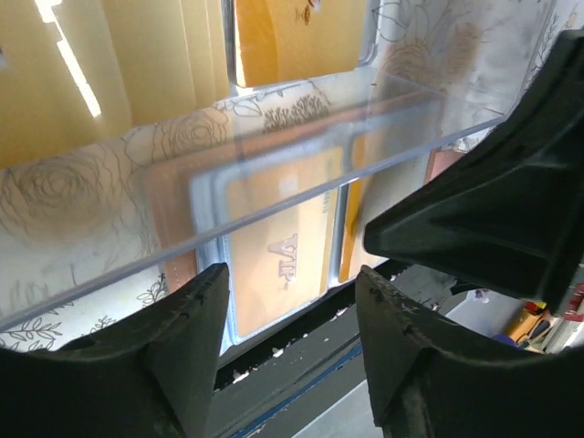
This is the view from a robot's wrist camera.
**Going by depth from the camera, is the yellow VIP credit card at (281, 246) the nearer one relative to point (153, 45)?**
No

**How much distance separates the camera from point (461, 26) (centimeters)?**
18.8

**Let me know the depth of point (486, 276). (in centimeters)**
17.5

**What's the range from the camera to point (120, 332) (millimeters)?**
81

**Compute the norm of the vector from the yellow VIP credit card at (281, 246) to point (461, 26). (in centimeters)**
13.7

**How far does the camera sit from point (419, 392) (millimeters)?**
71

